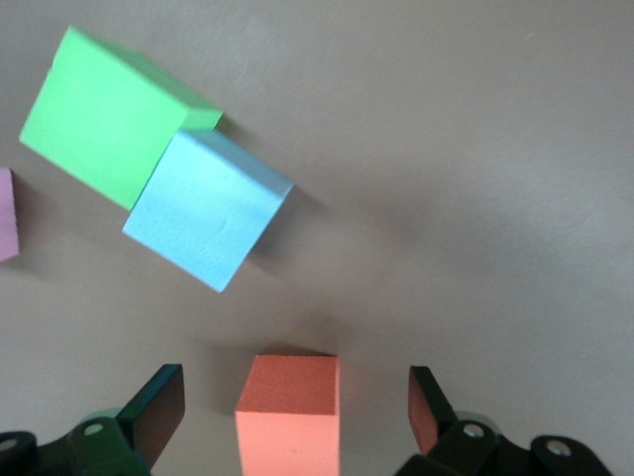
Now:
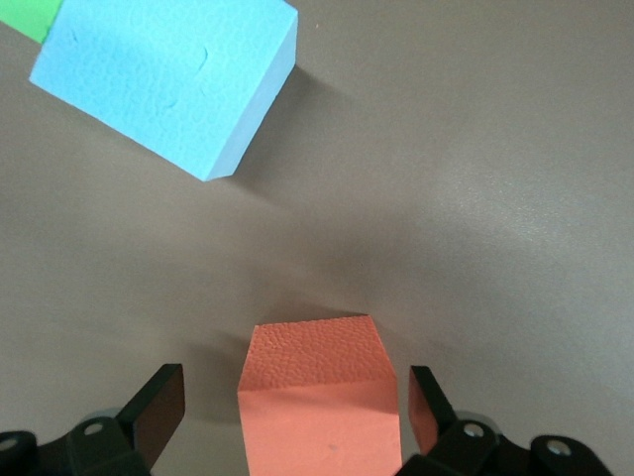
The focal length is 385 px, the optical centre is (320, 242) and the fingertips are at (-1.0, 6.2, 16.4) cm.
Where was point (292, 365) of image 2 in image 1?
[274, 395]
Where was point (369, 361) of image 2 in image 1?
[324, 399]
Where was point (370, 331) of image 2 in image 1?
[332, 373]
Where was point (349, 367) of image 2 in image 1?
[309, 402]
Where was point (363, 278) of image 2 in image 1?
[332, 333]
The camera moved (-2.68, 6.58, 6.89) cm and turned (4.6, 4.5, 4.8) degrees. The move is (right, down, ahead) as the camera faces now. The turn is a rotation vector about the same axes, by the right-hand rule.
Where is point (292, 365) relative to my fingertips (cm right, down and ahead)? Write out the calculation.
Match in image 1: (274, 395)
Lens distortion: small
Corrected for the turn = (274, 395) rotated by (-4.6, -4.5, -4.8) degrees = (256, 439)
Parallax in y = 439 - 365 = 74 px
Pixels from centre = 439 - 242 = 197 px
Depth = (focal length * move down - pixels from centre * move ahead) / parallax = (385 * 6.58 - 197 * 6.89) / 74 = (2533.3 - 1357.33) / 74 = 1175.97 / 74 = 15.9 cm
Right of the camera = (x - centre x) * depth / focal length = (292 - 320) * 15.9 / 385 = -1.2 cm
Down from the camera = (y - centre y) * depth / focal length = (365 - 242) * 15.9 / 385 = 5.1 cm
From the fingertips = (right, down, depth) - fingertips = (-1.2, 5.1, 15.9) - (-1.0, 6.2, 16.4) = (-0.2, -1.1, -0.5) cm
If I closed now, would that point be between the fingertips? maybe
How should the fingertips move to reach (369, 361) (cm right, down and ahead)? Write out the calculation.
Match in image 1: (324, 399)
Lens distortion: small
Corrected for the turn = (324, 399) rotated by (-4.6, -4.5, -4.8) degrees = (308, 437)
Parallax in y = 437 - 361 = 76 px
Pixels from centre = 437 - 242 = 195 px
Depth = (focal length * move down - pixels from centre * move ahead) / parallax = (385 * 6.58 - 195 * 6.89) / 76 = (2533.3 - 1343.55) / 76 = 1189.75 / 76 = 15.7 cm
Right of the camera = (x - centre x) * depth / focal length = (369 - 320) * 15.7 / 385 = 2.0 cm
Down from the camera = (y - centre y) * depth / focal length = (361 - 242) * 15.7 / 385 = 4.9 cm
From the fingertips = (right, down, depth) - fingertips = (2.0, 4.9, 15.7) - (-1.0, 6.2, 16.4) = (3.0, -1.3, -0.7) cm
If I closed now, would that point be between the fingertips? maybe
